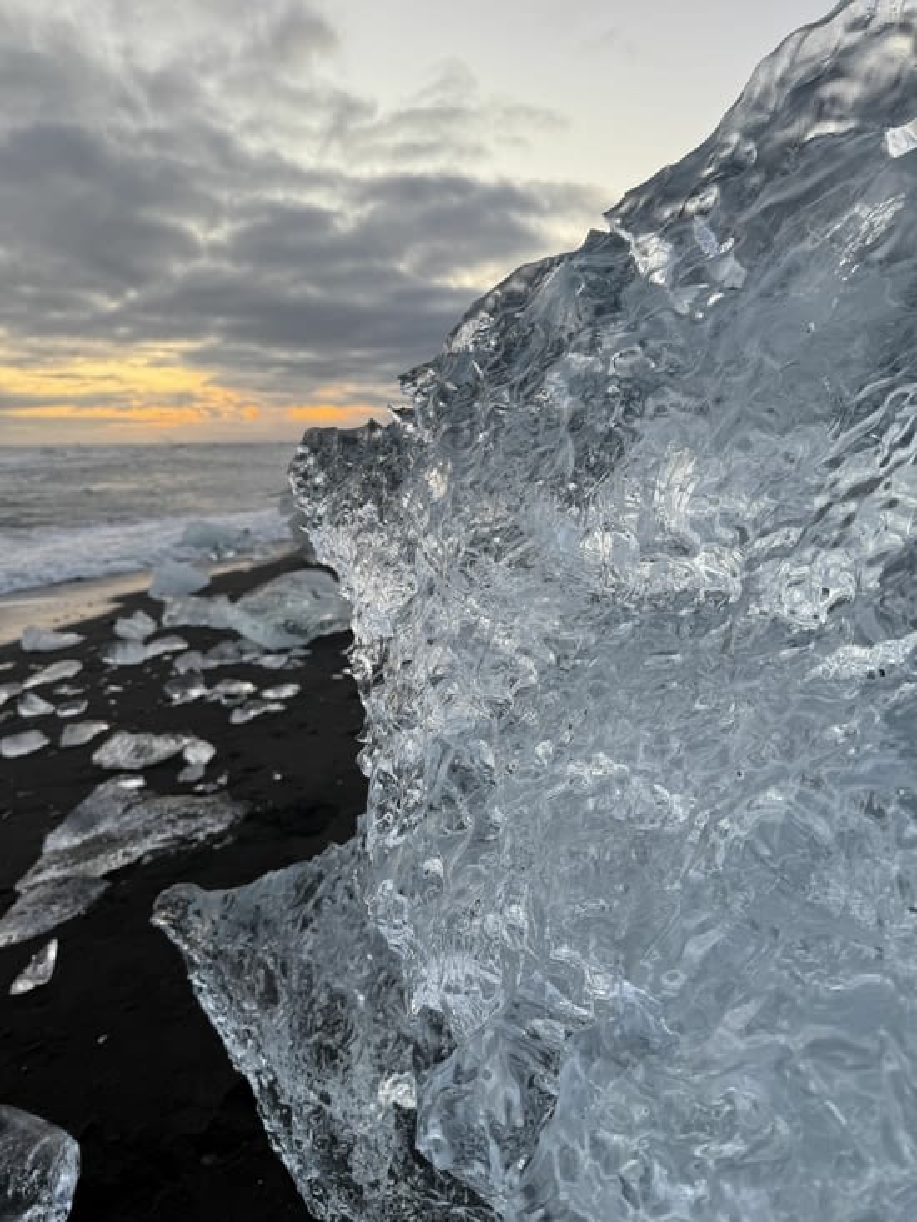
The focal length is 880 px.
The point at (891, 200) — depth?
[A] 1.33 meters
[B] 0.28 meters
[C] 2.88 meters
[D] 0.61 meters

A

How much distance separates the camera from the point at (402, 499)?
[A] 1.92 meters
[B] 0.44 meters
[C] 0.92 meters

A

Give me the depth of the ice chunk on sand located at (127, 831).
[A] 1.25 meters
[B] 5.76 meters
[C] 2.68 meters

C

